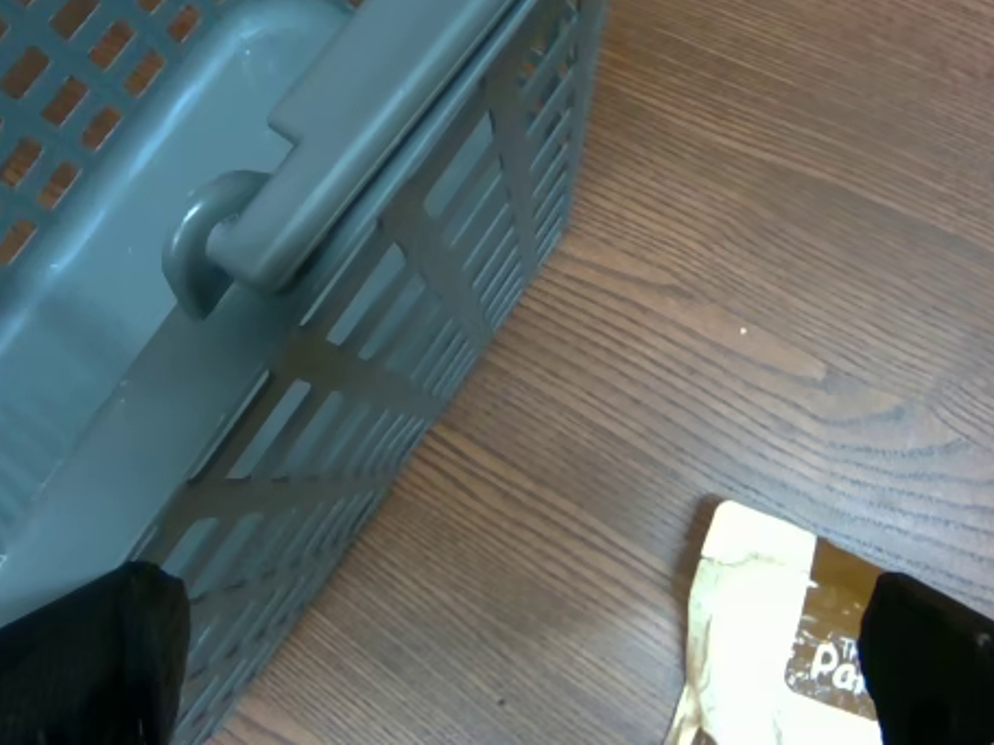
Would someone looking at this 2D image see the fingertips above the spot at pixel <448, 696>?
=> yes
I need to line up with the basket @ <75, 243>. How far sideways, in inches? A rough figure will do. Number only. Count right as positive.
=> -9
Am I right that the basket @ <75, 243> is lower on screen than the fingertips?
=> no
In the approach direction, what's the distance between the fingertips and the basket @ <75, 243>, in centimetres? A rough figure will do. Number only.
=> 30
